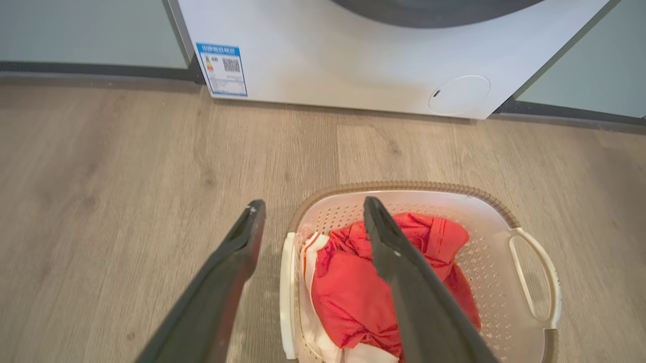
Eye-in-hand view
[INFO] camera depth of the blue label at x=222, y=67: 16 in
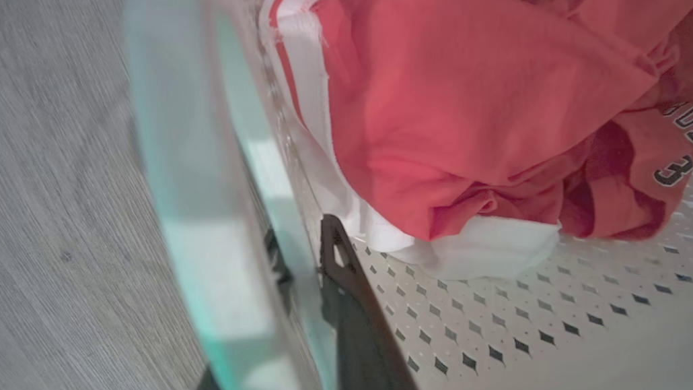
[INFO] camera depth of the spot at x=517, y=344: 6 in
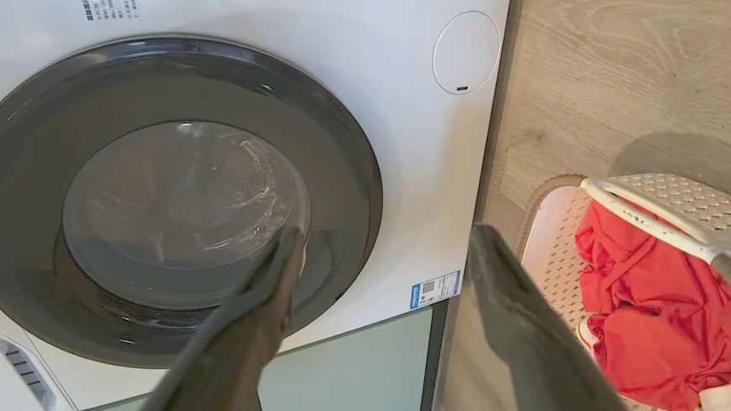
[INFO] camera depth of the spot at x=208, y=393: 3 in
